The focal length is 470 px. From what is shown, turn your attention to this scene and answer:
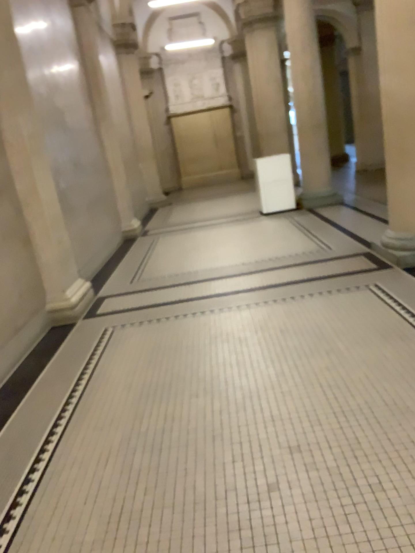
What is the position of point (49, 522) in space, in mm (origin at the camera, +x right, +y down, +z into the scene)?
(-666, 1041, 1965)

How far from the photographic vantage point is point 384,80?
419cm

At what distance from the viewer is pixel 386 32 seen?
4.08m

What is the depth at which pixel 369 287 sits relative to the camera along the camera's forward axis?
3.97 m

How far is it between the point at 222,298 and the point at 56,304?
160 cm

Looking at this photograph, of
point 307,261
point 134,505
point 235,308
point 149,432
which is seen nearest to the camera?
point 134,505

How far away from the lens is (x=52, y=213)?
447 cm

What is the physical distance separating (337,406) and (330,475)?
0.51m

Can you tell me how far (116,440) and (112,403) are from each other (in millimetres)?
400

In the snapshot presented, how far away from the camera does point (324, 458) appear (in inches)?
80.9

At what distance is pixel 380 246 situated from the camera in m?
4.88

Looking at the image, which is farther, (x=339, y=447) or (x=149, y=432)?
(x=149, y=432)

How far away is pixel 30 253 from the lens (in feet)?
13.9

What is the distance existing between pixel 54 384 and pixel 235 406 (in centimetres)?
138

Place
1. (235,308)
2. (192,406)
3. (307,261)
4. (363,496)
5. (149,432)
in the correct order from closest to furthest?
(363,496) → (149,432) → (192,406) → (235,308) → (307,261)

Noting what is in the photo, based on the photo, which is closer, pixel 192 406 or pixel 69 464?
pixel 69 464

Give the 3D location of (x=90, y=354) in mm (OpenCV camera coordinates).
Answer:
(-912, 616, 3631)

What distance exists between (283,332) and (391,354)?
0.82 m

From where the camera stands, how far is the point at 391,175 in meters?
4.38

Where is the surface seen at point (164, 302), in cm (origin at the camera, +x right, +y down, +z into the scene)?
(-42, 27, 451)

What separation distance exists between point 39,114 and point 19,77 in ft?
1.37

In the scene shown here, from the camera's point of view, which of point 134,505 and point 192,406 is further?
point 192,406

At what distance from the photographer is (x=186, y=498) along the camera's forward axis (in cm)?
196
